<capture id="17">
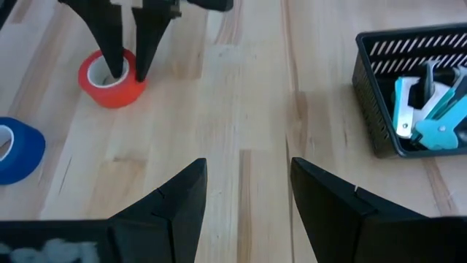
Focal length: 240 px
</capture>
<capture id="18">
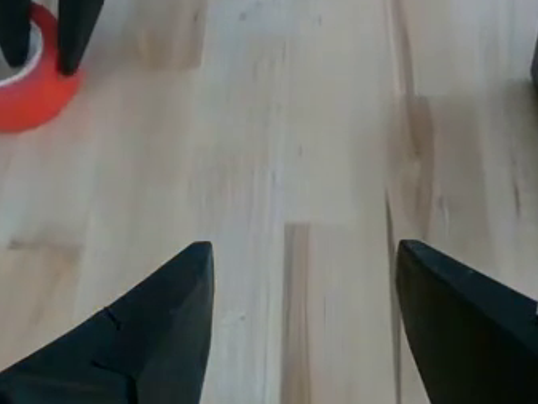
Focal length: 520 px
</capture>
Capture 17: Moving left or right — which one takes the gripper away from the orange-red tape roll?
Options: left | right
right
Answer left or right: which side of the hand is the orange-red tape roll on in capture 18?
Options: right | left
left
